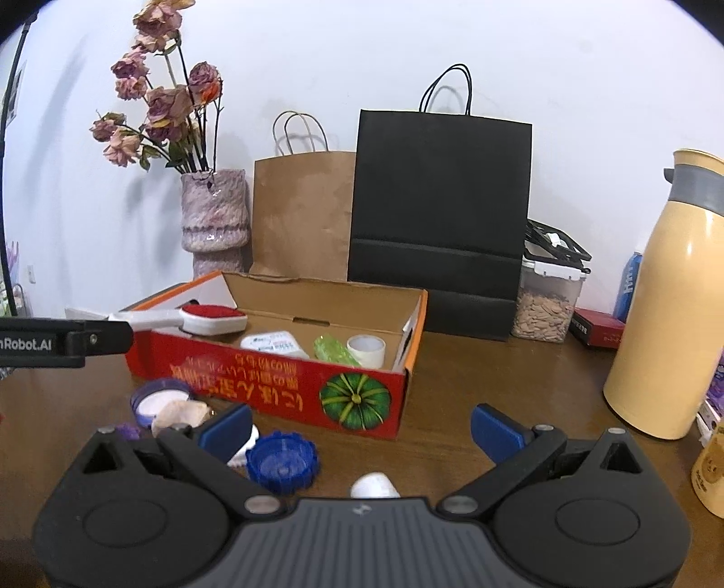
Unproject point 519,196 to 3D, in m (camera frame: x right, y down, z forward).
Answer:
(0.214, -0.180, 0.404)

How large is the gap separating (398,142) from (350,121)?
6.23 inches

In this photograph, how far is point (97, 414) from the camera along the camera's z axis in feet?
0.857

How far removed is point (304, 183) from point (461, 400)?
0.422 m

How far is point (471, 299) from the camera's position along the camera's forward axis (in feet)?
1.552

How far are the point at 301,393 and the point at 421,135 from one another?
1.245 ft

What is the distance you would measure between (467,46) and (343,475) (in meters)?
0.661

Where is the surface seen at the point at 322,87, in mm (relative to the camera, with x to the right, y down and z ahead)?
(-76, -442, 503)

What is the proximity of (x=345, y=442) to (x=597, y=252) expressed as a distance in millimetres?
553

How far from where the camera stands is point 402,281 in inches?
19.34

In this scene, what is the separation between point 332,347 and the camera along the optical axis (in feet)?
1.235

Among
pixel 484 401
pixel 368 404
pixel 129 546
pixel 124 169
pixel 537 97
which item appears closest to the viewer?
pixel 129 546

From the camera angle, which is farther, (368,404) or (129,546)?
(368,404)

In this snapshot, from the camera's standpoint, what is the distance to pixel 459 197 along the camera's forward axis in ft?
1.412

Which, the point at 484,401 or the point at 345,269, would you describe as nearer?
the point at 484,401

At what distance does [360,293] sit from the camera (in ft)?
1.558

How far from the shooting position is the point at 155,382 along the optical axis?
305mm

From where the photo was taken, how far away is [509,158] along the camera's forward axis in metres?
0.390

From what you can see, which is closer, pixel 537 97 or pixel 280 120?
pixel 537 97

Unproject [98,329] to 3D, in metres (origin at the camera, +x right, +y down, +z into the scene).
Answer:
(-0.137, 0.001, 0.134)

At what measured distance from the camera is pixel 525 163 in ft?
1.262

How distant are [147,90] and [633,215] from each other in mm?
982

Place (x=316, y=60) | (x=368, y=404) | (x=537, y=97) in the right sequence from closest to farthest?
(x=368, y=404) → (x=537, y=97) → (x=316, y=60)
